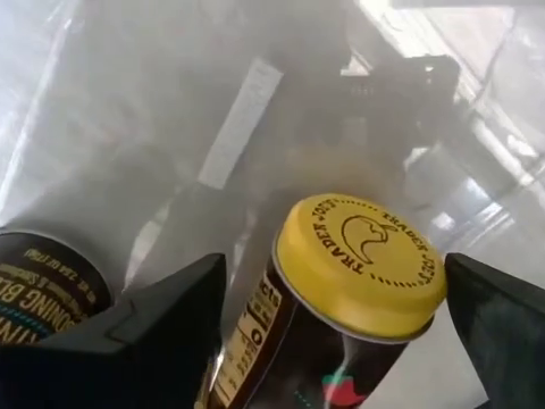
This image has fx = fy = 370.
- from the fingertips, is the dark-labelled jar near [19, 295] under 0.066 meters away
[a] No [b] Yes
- [a] No
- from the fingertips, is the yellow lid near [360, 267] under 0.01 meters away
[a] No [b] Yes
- [a] No
